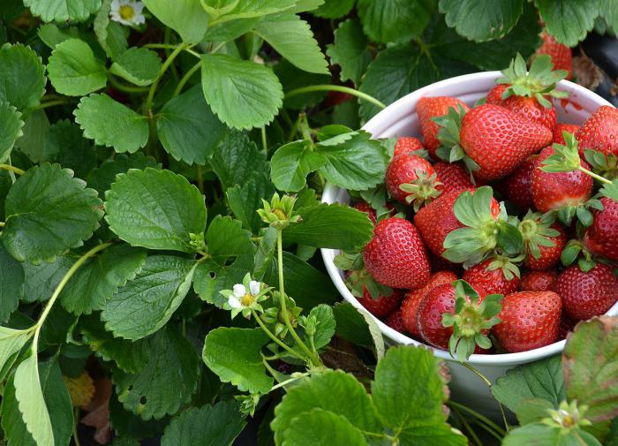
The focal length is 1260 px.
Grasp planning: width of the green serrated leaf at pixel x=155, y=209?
Around 0.036 m across.
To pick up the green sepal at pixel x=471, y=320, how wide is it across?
That'd be about 0.031 m.
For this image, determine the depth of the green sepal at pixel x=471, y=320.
I'd say 0.542 m.
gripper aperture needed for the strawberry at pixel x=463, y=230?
Something like 0.033 m.
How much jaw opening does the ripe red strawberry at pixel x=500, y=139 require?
roughly 0.033 m
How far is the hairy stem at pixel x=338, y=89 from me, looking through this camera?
Somewhere near 0.657 m.
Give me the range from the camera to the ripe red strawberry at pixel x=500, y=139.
The ripe red strawberry at pixel x=500, y=139 sits about 0.577 m away.
